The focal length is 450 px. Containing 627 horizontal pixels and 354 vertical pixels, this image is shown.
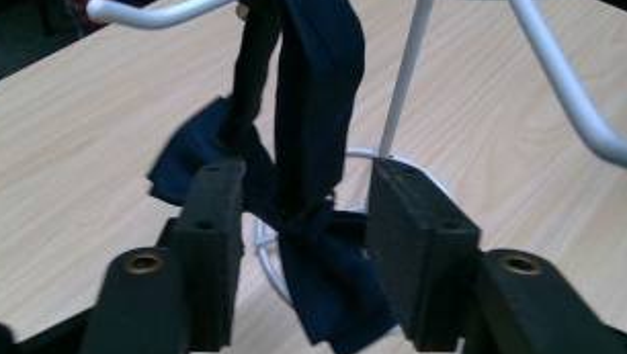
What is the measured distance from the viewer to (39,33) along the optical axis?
4.353 feet

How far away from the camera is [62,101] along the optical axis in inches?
13.69

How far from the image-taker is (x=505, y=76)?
0.40m

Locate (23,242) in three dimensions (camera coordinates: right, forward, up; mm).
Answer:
(-189, 272, -42)

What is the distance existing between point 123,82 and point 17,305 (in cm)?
19.6

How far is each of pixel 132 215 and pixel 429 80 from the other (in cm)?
26.3

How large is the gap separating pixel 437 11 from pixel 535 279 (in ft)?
1.39

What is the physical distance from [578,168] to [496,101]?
0.265 ft

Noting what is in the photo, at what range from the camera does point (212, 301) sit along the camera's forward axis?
77mm

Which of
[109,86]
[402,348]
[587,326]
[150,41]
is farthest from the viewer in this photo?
[150,41]

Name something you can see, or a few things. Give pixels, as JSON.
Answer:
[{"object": "dark navy bow tie", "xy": [304, 205]}]

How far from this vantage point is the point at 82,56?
38.1cm

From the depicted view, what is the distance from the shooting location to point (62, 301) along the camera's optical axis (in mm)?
252

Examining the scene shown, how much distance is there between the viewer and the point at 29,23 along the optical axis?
135.4 centimetres

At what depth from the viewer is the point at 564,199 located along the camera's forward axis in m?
0.33

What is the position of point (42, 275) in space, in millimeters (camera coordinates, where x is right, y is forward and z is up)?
(-169, 260, -61)

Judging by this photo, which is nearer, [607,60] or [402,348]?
[402,348]

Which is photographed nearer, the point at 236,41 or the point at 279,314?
the point at 279,314
